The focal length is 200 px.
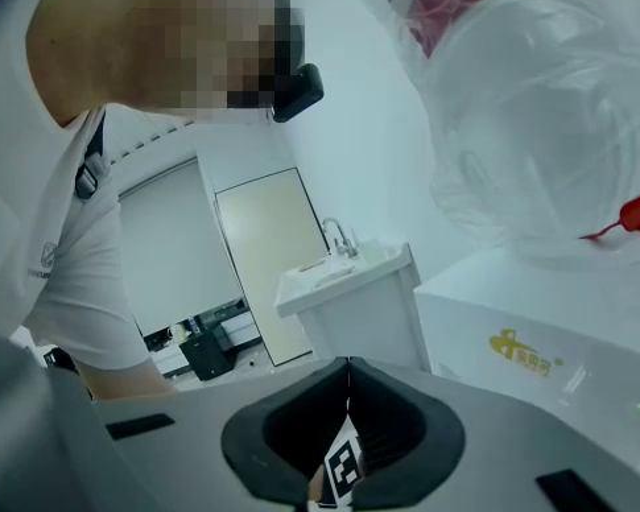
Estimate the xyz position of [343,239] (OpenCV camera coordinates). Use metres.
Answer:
(0.134, -0.095, 1.127)

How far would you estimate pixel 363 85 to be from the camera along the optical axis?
0.548m

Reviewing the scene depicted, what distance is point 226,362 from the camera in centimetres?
192.7

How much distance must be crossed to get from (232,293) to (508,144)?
2.584 meters

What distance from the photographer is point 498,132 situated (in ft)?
0.314

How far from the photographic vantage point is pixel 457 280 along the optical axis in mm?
184

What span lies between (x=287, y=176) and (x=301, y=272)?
111.1cm

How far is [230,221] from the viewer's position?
6.016 ft

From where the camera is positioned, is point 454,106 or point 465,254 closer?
point 454,106

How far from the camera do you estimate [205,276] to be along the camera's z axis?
2.298m

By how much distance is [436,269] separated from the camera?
0.554 meters

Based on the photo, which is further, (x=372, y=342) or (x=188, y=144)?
(x=188, y=144)

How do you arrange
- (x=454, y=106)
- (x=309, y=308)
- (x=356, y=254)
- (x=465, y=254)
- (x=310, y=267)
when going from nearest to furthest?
1. (x=454, y=106)
2. (x=465, y=254)
3. (x=309, y=308)
4. (x=356, y=254)
5. (x=310, y=267)

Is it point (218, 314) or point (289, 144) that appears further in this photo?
point (218, 314)

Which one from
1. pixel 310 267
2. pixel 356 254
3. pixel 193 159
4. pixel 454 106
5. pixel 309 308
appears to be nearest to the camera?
pixel 454 106

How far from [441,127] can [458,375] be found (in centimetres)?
26.3

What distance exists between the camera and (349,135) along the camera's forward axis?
30.63 inches

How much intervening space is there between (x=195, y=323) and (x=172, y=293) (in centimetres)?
48.2

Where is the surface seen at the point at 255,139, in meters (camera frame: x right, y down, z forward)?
(-0.824, -1.431, 2.248)

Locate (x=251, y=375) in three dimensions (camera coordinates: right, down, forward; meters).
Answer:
(-0.675, 1.124, 1.710)

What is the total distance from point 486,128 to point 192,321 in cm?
289.8

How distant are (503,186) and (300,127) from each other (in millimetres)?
1626

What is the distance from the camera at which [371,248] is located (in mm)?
719
